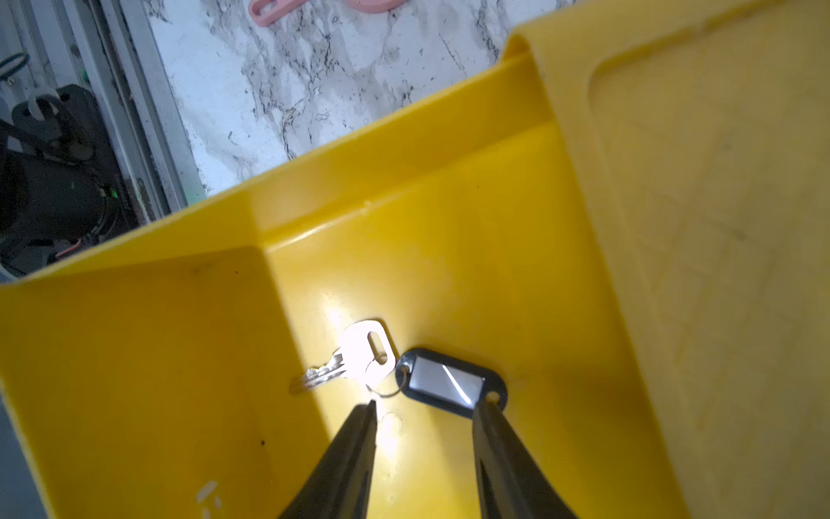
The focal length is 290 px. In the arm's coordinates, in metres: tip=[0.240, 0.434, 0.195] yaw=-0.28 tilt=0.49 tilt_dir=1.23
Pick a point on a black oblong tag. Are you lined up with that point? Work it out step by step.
Black oblong tag: pixel (451, 382)
Where the gripper would land: (416, 386)
Error right in the image ≈ 0.014 m
Error up in the image ≈ 0.002 m
Image right, in the arm's axes = (cos(yaw), sin(yaw)) = (cos(-0.28), sin(-0.28)) = (0.961, -0.276)
Image up, in the arm's axes = (-sin(yaw), cos(yaw)) = (0.276, 0.961)
Move = error right · image right + error up · image up = 0.014 · (0.961, -0.276) + 0.002 · (0.276, 0.961) = (0.014, -0.002) m
Goal = tip + move = (0.240, 0.434) + (0.014, -0.002) = (0.254, 0.432) m
Distance to move = √(0.014² + (-0.002)²) = 0.014 m
Lined up (within 0.02 m)? 0.014 < 0.02, so yes
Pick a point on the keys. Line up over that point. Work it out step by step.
Keys: pixel (359, 355)
Where the gripper would land: (416, 386)
Error right in the image ≈ -0.026 m
Error up in the image ≈ 0.010 m
Image right, in the arm's axes = (cos(yaw), sin(yaw)) = (cos(-0.28), sin(-0.28)) = (0.961, -0.276)
Image up, in the arm's axes = (-sin(yaw), cos(yaw)) = (0.276, 0.961)
Move = error right · image right + error up · image up = -0.026 · (0.961, -0.276) + 0.010 · (0.276, 0.961) = (-0.022, 0.017) m
Goal = tip + move = (0.240, 0.434) + (-0.022, 0.017) = (0.218, 0.451) m
Distance to move = √((-0.022)² + 0.017²) = 0.028 m
Already lined up (within 0.02 m)? 0.028 ≥ 0.02, so no
